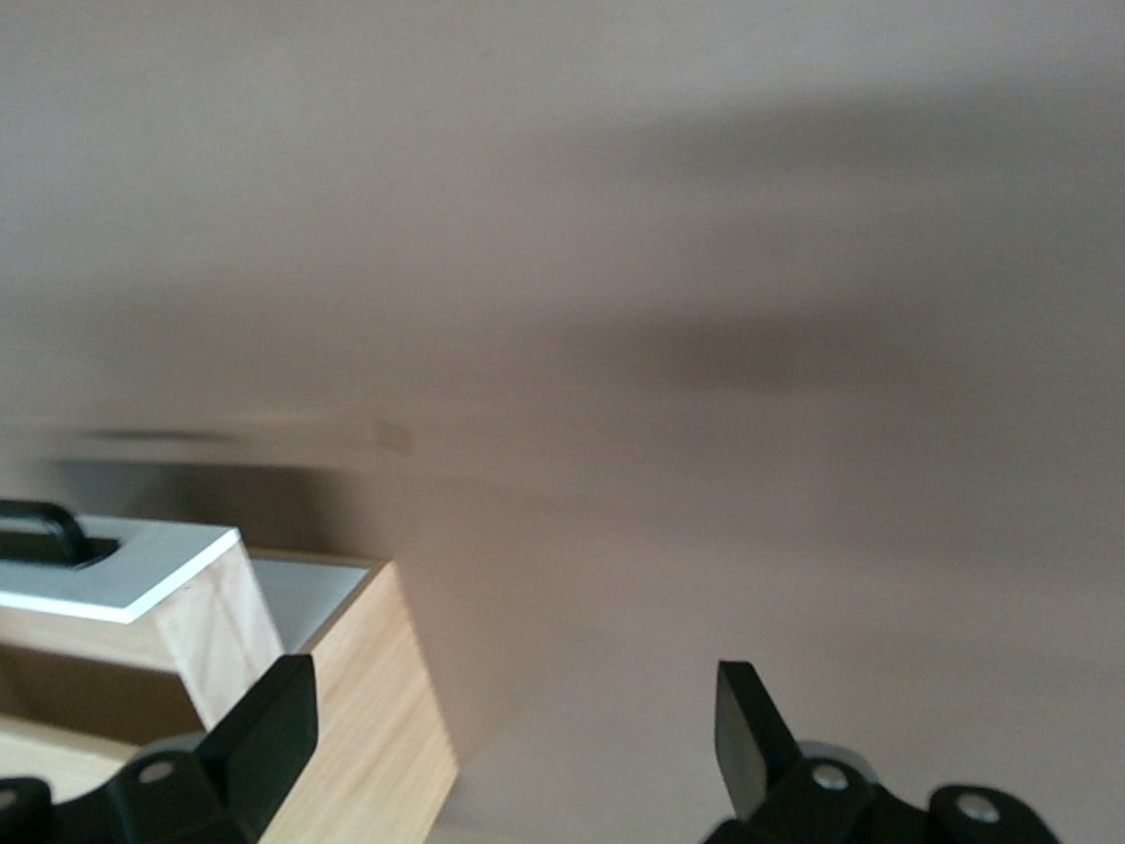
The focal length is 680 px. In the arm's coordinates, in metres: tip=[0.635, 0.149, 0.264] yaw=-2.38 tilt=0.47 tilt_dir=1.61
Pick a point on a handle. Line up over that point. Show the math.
Handle: pixel (83, 552)
Where the gripper would land: (688, 331)
Error right in the picture ≈ -0.323 m
Error up in the picture ≈ -0.116 m
Picture right, in the arm's axes = (cos(yaw), sin(yaw)) = (cos(-2.38), sin(-2.38)) = (-0.724, -0.690)
Picture up, in the arm's axes = (-sin(yaw), cos(yaw)) = (0.690, -0.724)
Move = error right * picture right + error up * picture up = -0.323 * (-0.724, -0.690) + (-0.116) * (0.690, -0.724) = (0.154, 0.307) m
Goal = tip + move = (0.635, 0.149) + (0.154, 0.307) = (0.789, 0.456) m
Distance to move = sqrt(0.154^2 + 0.307^2) = 0.343 m
Already lined up (within 0.02 m)? 0.343 >= 0.02, so no
